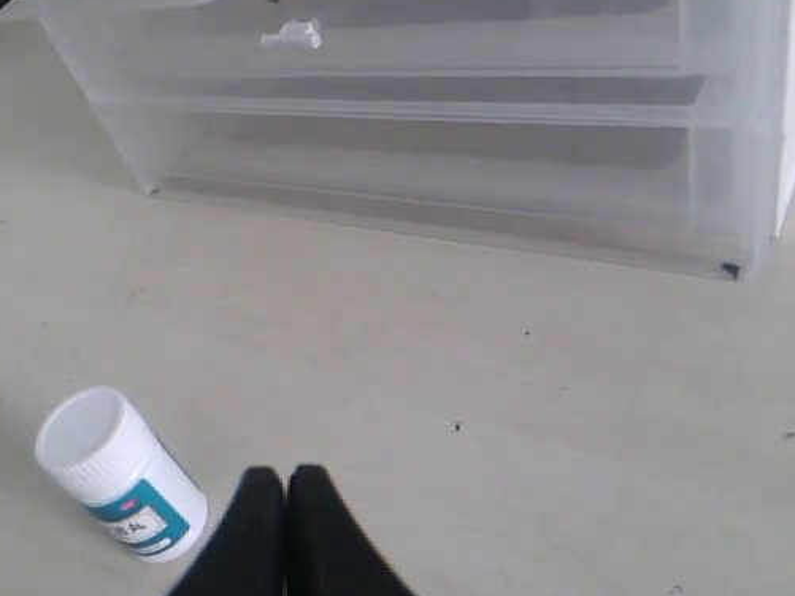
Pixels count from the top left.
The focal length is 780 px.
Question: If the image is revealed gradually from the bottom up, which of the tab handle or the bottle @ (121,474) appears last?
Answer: The tab handle.

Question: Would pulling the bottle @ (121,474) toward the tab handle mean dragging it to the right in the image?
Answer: Yes.

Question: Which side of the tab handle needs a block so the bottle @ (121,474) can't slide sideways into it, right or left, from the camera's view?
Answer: Left.

